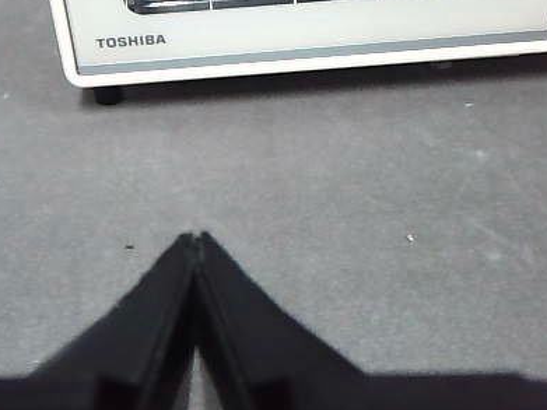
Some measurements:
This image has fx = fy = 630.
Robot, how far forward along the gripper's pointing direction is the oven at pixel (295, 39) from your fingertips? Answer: Approximately 27.9 cm
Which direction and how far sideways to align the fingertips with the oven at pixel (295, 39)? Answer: 6.2 cm to the right
